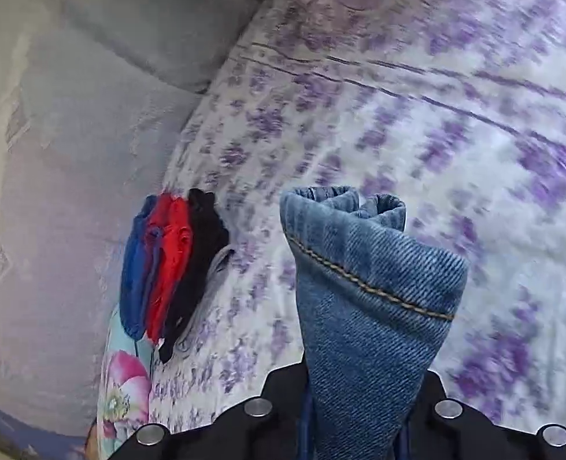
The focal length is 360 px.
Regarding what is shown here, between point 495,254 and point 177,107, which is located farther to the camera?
point 177,107

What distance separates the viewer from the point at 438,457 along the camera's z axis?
0.198 feet

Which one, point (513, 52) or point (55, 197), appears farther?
point (55, 197)

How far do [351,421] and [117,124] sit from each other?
2.775 ft

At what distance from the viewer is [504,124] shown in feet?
0.593

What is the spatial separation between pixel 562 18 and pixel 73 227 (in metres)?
1.075

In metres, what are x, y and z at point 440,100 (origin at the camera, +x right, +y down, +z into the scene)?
(0.121, -0.106, 0.252)

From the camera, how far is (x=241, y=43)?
2.340ft

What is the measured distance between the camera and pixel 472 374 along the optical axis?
13.6 centimetres

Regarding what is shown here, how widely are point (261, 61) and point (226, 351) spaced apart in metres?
0.491

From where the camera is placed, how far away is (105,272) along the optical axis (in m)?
0.963

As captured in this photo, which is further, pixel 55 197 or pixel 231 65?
pixel 55 197

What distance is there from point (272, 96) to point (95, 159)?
486mm

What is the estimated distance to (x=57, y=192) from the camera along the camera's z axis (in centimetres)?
83.0

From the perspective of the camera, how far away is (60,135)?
749 millimetres

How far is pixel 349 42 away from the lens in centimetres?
49.8

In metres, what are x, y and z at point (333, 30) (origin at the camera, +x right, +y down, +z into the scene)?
(0.071, -0.339, 0.537)
